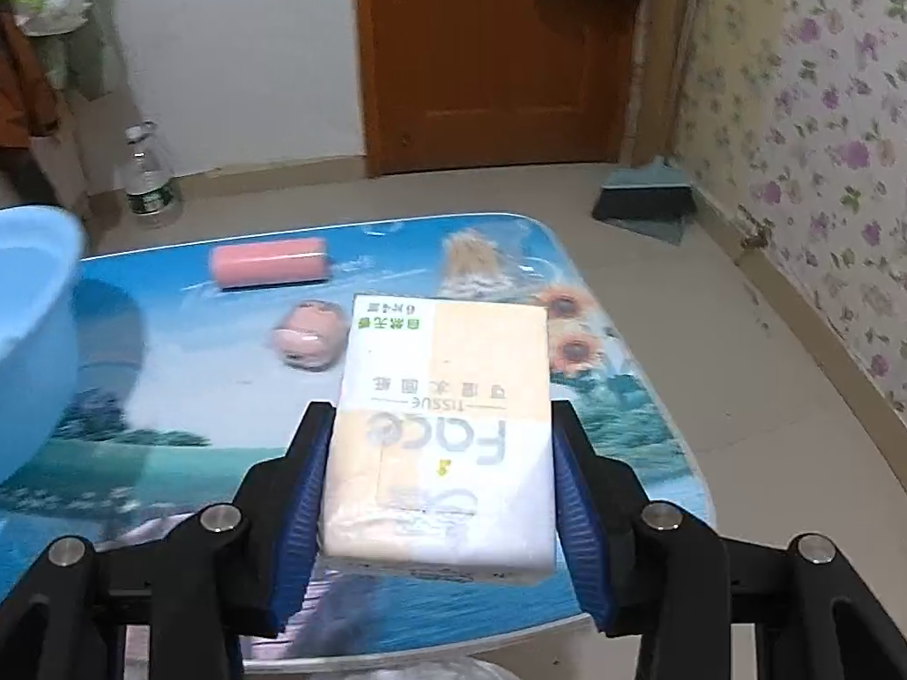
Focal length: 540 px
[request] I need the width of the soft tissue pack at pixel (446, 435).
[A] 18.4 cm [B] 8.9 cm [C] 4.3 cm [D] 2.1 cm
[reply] [C]
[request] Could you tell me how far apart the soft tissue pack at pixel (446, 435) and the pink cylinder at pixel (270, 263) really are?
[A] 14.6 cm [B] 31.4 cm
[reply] [B]
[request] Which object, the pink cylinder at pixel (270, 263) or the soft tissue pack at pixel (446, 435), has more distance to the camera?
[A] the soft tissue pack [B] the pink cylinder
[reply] [B]
